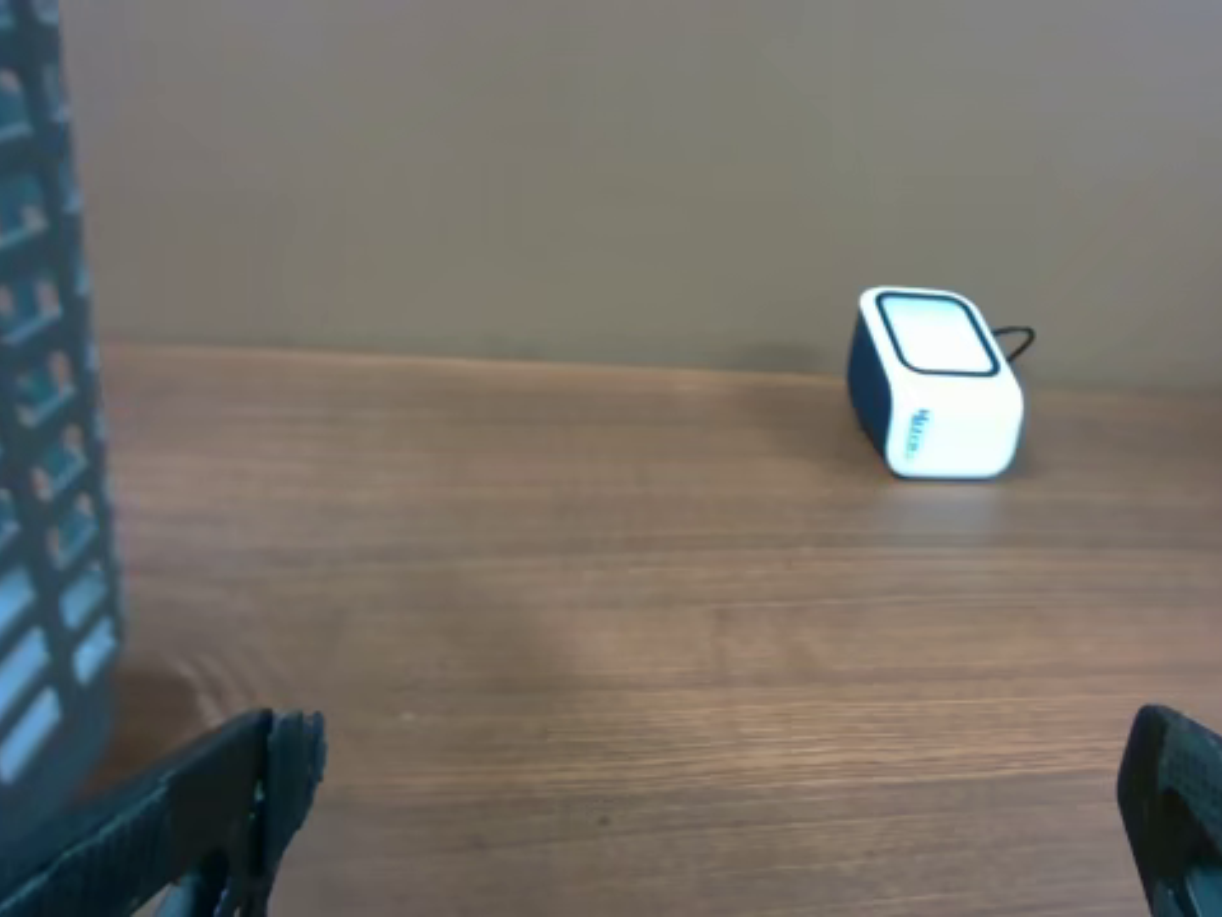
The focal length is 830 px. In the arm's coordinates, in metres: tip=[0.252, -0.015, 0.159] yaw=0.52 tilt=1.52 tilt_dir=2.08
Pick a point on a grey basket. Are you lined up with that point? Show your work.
Grey basket: at (6, 559)
Where the gripper would land if it went straight down: below the picture
Error right in the picture: about -0.172 m
Error up in the picture: about 0.103 m
Picture right, in the arm's axes = (cos(yaw), sin(yaw)) = (cos(0.52), sin(0.52)) = (0.868, 0.497)
Picture up, in the arm's axes = (-sin(yaw), cos(yaw)) = (-0.497, 0.868)
Move = error right * picture right + error up * picture up = -0.172 * (0.868, 0.497) + 0.103 * (-0.497, 0.868) = (-0.200, 0.004) m
Target = tip + move = (0.252, -0.015) + (-0.200, 0.004) = (0.052, -0.011) m
Distance to move = sqrt((-0.200)^2 + 0.004^2) = 0.200 m
Lined up (within 0.02 m)? 0.200 >= 0.02, so no
